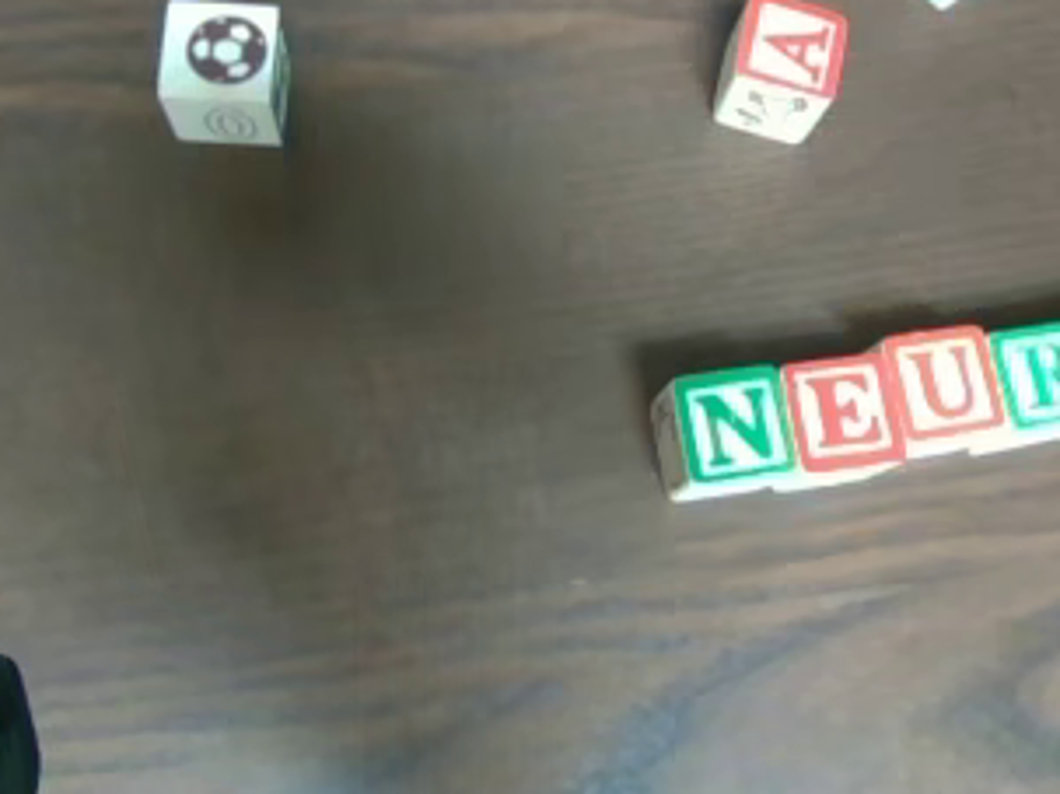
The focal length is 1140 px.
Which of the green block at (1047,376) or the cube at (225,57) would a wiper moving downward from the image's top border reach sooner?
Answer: The cube.
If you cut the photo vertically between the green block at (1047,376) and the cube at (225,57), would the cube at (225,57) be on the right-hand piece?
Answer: No.
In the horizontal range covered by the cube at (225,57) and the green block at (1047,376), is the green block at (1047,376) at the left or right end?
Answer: Right.
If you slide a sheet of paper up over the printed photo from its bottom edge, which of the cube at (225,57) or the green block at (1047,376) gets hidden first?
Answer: The green block.
